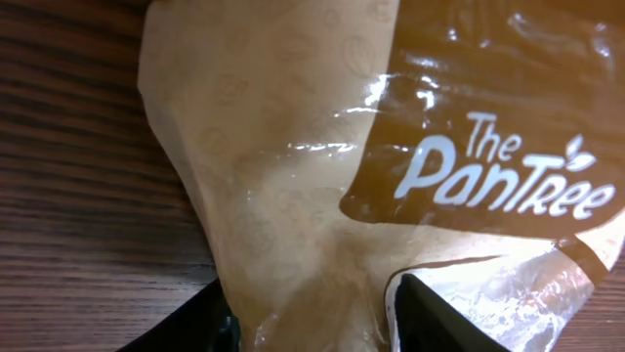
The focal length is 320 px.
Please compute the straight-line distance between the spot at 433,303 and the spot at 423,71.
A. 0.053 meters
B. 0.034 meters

A

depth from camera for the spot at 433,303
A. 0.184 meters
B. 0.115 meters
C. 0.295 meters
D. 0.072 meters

D

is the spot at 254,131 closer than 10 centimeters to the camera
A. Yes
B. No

A

